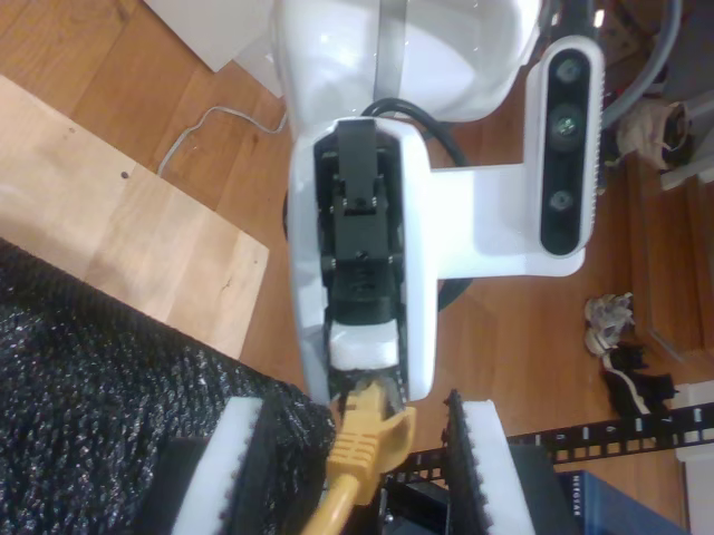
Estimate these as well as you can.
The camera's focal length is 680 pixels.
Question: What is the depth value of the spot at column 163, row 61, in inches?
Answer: The z-distance from the camera to the spot at column 163, row 61 is 68.0 inches.

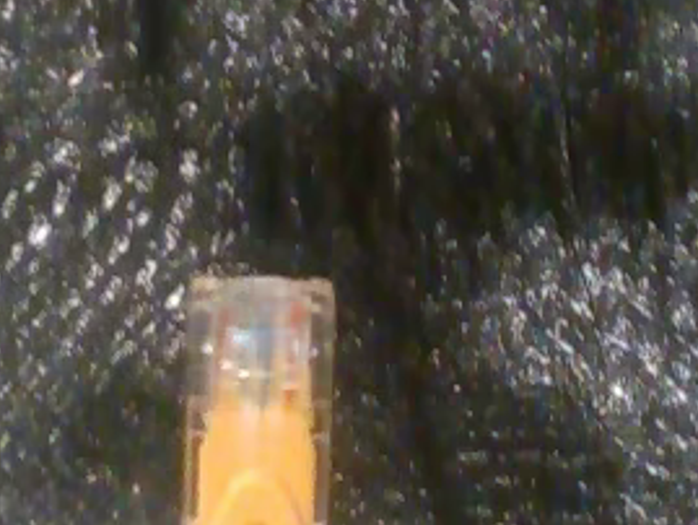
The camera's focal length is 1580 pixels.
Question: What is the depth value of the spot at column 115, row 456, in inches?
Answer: The z-distance from the camera to the spot at column 115, row 456 is 14.7 inches.

